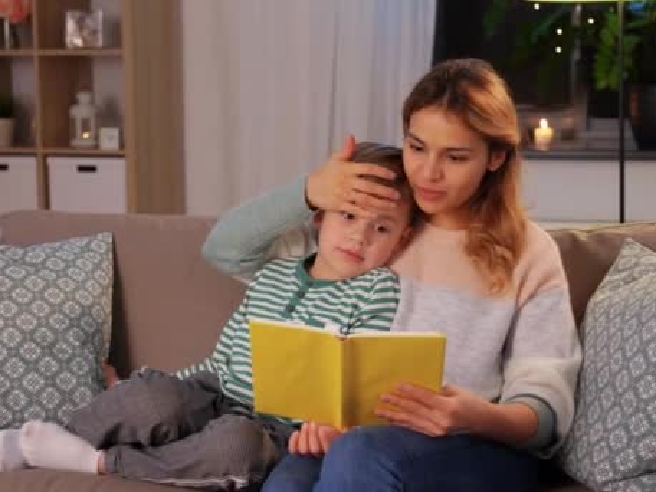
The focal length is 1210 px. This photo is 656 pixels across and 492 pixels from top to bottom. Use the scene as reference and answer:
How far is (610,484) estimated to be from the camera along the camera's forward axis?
163 centimetres

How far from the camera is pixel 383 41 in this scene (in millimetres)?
3751

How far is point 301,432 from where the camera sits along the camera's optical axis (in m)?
1.67

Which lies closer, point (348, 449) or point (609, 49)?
point (348, 449)

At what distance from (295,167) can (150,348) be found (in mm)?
1768

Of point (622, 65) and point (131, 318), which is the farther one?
point (622, 65)

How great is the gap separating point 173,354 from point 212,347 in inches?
3.0

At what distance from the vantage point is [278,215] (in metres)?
1.97

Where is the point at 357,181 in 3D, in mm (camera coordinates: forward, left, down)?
(1841, -45, -98)

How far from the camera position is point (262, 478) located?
1757 mm

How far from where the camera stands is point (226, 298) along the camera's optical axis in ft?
7.10

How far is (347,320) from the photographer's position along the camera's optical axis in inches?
72.9

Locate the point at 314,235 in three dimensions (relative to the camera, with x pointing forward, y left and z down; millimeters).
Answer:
(2045, 23, -18)

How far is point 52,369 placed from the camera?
6.78 ft

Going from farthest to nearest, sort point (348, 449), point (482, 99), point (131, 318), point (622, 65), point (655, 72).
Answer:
1. point (655, 72)
2. point (622, 65)
3. point (131, 318)
4. point (482, 99)
5. point (348, 449)

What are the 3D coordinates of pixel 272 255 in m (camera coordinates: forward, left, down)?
(2.05, 0.09, 0.02)

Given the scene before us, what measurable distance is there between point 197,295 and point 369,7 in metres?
1.79

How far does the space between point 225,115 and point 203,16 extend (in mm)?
334

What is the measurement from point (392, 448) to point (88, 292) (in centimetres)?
82

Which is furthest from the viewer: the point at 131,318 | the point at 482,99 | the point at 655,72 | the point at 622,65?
the point at 655,72

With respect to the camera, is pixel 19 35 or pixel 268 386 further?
pixel 19 35

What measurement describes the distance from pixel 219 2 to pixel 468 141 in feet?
7.66

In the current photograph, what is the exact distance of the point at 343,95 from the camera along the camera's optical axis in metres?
3.79
